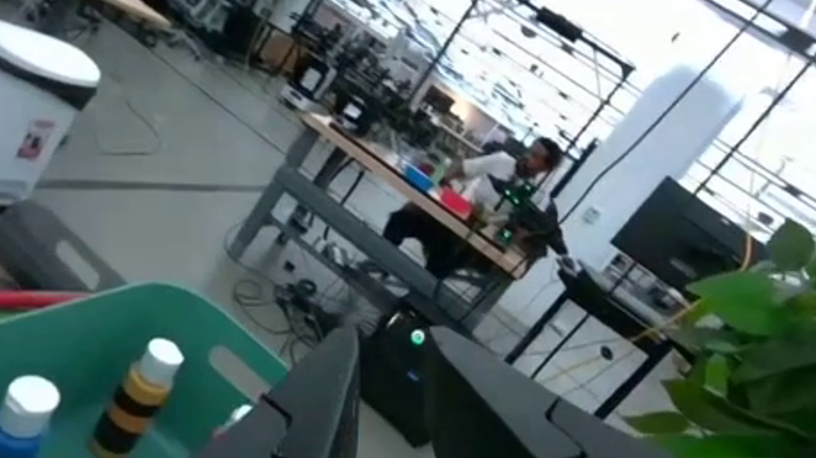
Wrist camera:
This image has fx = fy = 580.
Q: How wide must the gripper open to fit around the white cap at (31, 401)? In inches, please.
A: 1.0 inches
